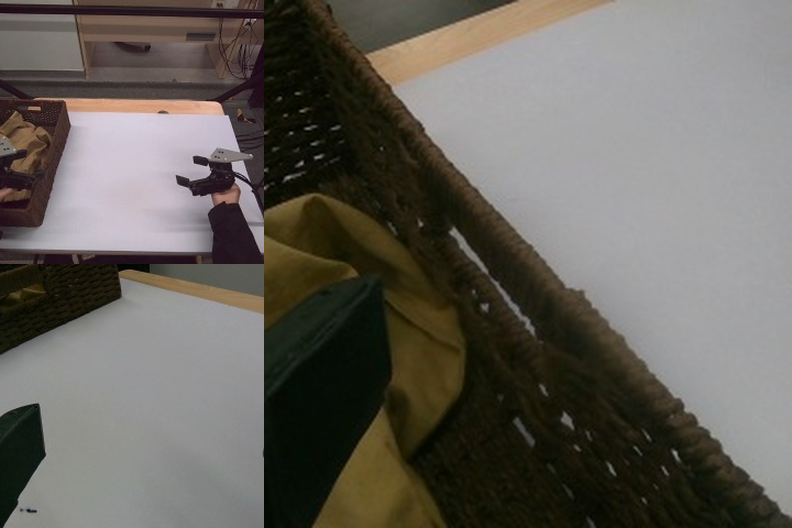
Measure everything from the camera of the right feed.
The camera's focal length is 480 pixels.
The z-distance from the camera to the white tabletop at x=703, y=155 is 33.6 cm.
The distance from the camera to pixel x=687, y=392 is 23.2 cm.
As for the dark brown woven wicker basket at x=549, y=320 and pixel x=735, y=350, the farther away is pixel x=735, y=350.
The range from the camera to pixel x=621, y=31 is 44.1 cm.
